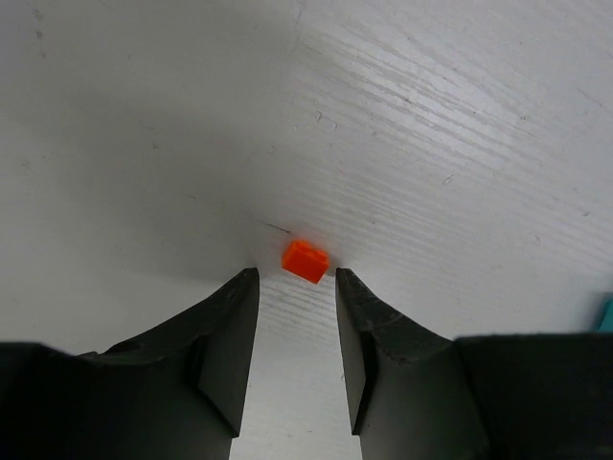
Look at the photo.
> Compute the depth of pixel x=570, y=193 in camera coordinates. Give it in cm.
Roughly 15 centimeters.
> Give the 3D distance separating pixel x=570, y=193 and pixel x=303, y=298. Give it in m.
Estimated: 0.12 meters.
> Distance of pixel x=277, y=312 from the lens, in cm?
16 centimeters from the camera.
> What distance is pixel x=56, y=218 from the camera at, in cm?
I'd say 13 centimeters.
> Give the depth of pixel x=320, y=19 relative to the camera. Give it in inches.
That's 5 inches.
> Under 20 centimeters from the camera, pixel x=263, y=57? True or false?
True
